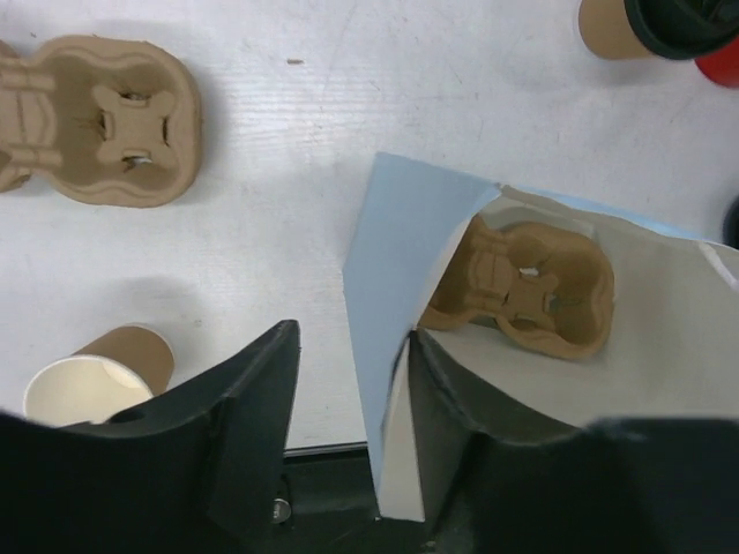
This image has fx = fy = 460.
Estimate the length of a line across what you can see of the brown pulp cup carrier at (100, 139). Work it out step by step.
Physical size ~ 10.3 cm
Edges: (100, 38), (100, 203)
Size in the image = 203 - 38 = 165 px
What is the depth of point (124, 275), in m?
0.380
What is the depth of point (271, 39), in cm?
34.1
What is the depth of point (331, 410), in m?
0.436
